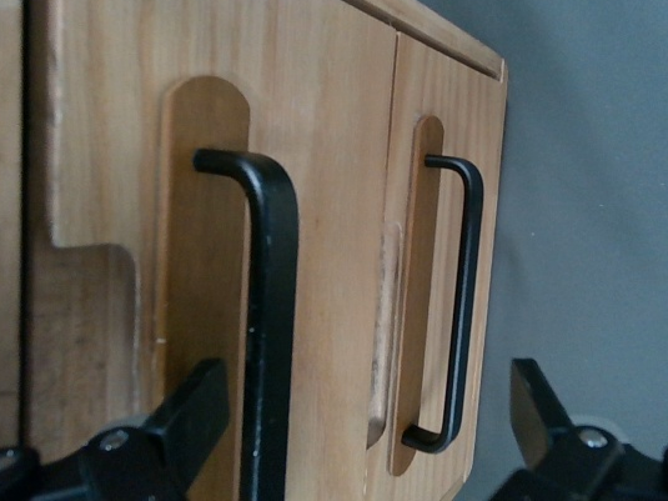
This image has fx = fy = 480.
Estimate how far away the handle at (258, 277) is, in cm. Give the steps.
Actual span ~ 9.4 cm
Edges: (241, 152), (285, 474)
Apparent span = sqrt((285 - 241)**2 + (474 - 152)**2) = 325 px
Depth = focal length * actual span / apparent span = 480 * 9.4 / 325 = 13.9 cm
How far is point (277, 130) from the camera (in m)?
0.169
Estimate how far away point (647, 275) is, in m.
0.328
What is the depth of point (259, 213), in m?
0.126
